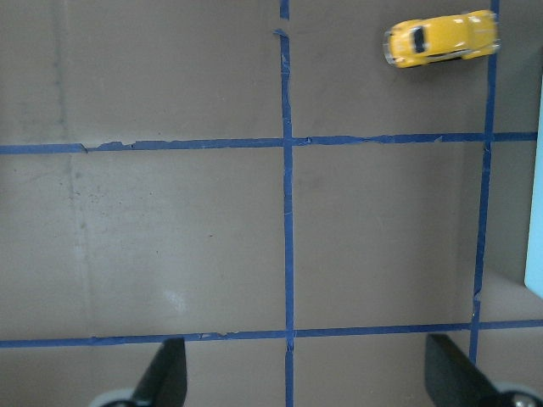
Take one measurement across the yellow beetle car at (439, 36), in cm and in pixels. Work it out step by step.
True size ≈ 4.4 cm
Edges: (437, 17), (443, 60)
Size in pixels = √((443 − 437)² + (60 − 17)²) = 43 px
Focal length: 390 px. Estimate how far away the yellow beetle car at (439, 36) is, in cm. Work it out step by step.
Distance = focal length × true size ÷ size in pixels = 390 × 4.4 ÷ 43 = 39.9 cm
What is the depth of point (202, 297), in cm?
48.7
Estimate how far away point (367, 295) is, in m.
0.495
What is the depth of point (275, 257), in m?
0.482
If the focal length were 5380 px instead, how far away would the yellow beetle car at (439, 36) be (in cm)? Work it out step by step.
Distance = focal length × true size ÷ size in pixels = 5380 × 4.4 ÷ 43 = 550.5 cm
